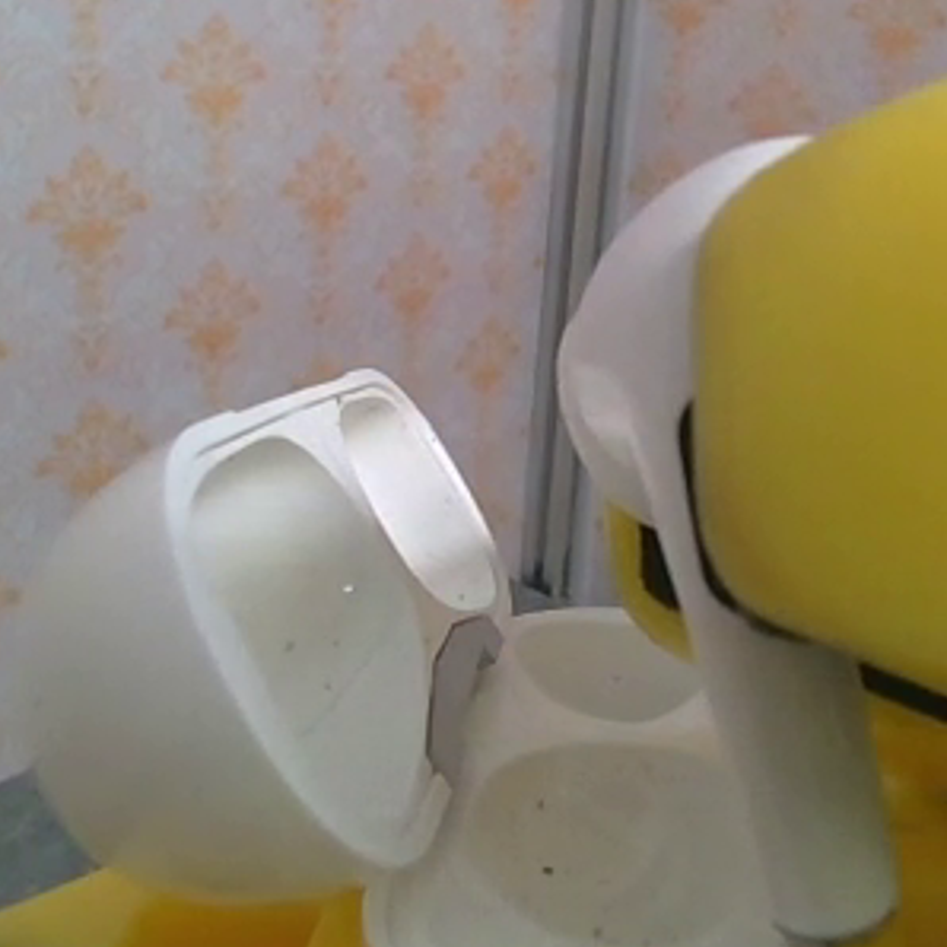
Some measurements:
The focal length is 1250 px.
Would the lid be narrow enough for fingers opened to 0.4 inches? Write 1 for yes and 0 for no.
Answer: 0
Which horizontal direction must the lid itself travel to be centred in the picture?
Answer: right
